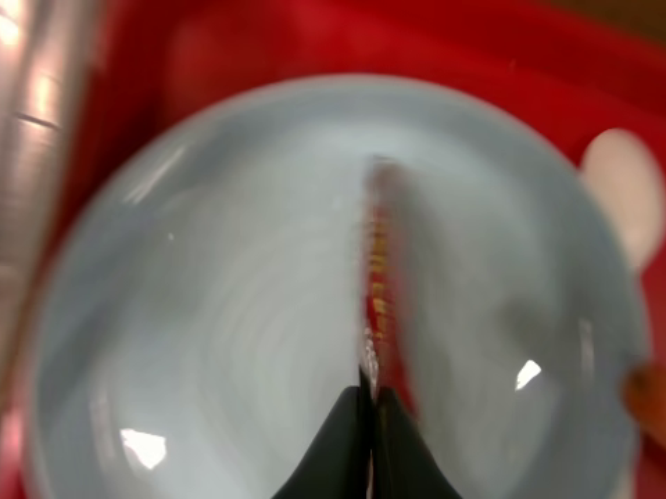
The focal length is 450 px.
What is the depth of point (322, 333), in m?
0.145
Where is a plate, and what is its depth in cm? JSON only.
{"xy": [196, 354], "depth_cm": 14.0}
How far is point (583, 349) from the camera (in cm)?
15.1
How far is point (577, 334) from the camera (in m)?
0.152
